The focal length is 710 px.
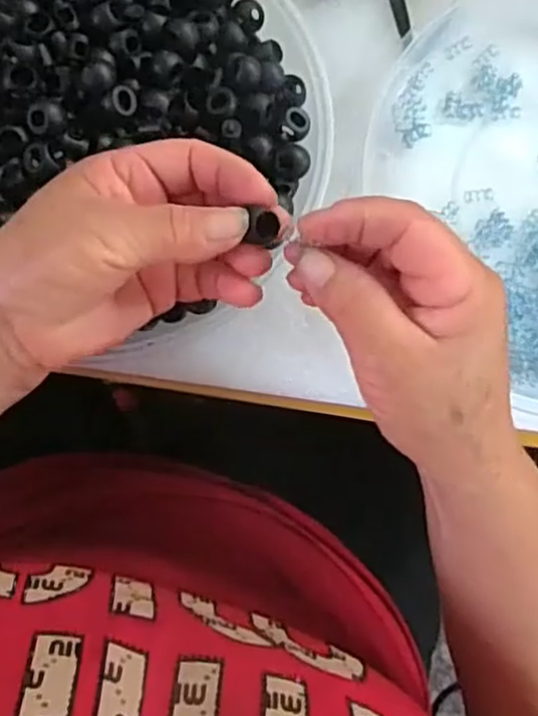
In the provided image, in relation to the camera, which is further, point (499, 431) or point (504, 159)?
point (504, 159)

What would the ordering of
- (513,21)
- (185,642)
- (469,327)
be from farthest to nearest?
1. (513,21)
2. (185,642)
3. (469,327)

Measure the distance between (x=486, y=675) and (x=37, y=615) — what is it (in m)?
0.204

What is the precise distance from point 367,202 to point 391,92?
0.167 meters

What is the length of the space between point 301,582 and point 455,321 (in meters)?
0.242

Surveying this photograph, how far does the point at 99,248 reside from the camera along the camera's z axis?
0.806 feet

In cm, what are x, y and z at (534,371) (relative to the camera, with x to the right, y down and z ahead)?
(14.6, 0.6, 39.6)

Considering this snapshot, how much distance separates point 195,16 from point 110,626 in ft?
0.901

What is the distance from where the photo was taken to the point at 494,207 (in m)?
0.392

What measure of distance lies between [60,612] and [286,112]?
0.241 m

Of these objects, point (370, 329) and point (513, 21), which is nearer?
point (370, 329)

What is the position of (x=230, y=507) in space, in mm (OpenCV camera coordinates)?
(-23, 88, 443)

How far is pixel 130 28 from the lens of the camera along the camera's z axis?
32.8 cm

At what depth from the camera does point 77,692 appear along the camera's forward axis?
245 millimetres

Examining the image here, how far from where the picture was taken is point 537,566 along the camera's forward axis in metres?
0.301

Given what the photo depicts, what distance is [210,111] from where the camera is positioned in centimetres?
34.2

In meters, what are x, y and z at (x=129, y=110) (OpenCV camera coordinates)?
(-0.066, -0.118, 0.325)

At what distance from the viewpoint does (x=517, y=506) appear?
0.285 meters

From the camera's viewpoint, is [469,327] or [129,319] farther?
[129,319]

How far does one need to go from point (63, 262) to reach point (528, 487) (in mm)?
196

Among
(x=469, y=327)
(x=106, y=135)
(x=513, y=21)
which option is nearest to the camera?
(x=469, y=327)

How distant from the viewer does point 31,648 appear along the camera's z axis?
25.2 centimetres

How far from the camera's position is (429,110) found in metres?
0.386
